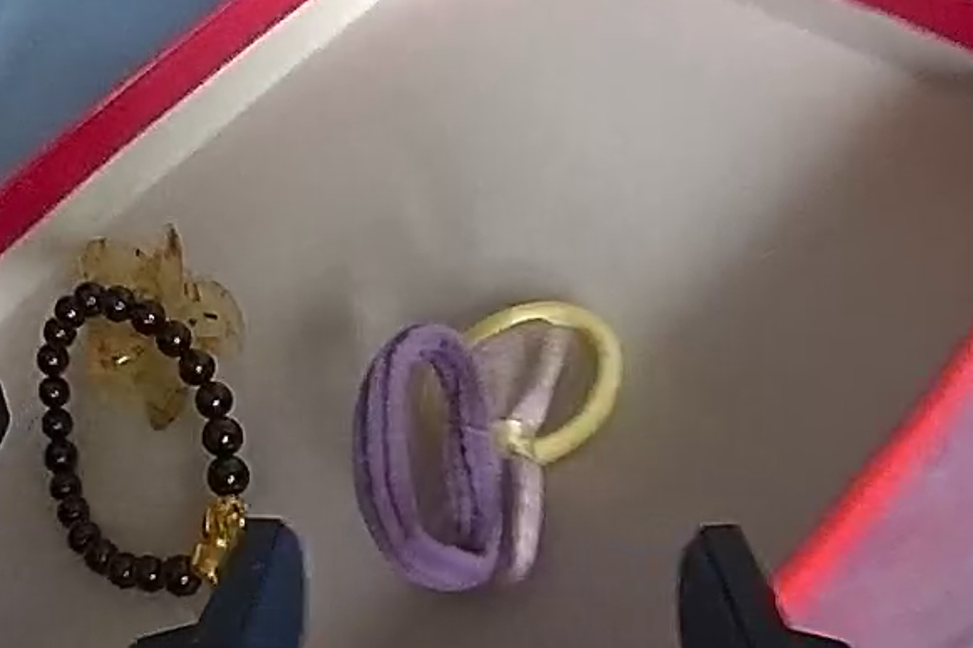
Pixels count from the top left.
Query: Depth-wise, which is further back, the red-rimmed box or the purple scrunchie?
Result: the red-rimmed box
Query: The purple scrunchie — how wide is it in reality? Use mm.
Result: ~32 millimeters
